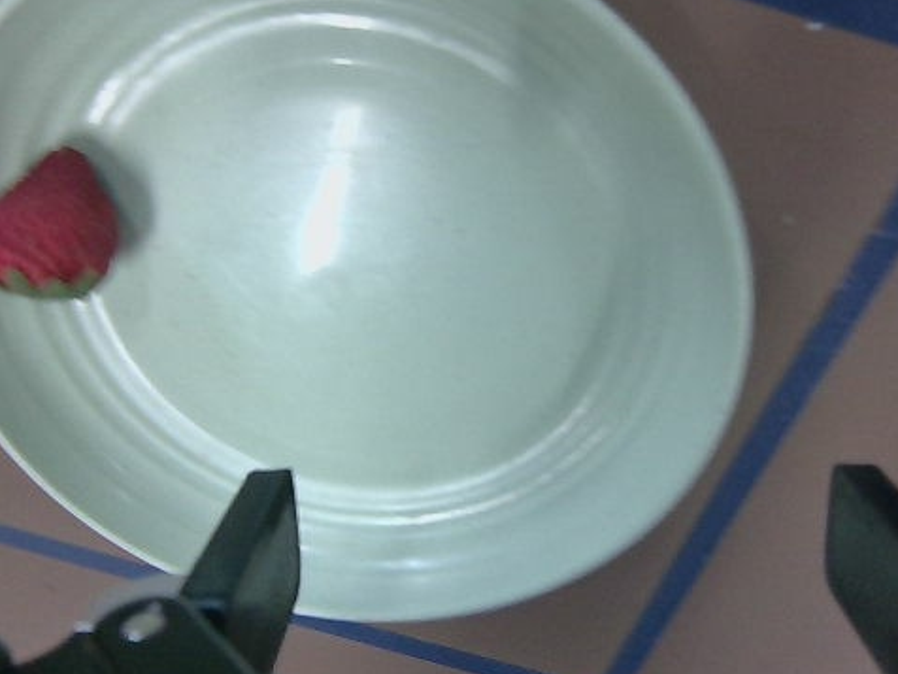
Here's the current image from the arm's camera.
gripper tip distance to the strawberry at (x=48, y=238) = 12.6 centimetres.
tool tip to the plate at (x=432, y=267) along axis = 6.3 centimetres.
the plate at (x=432, y=267) left or right of hand = Left.
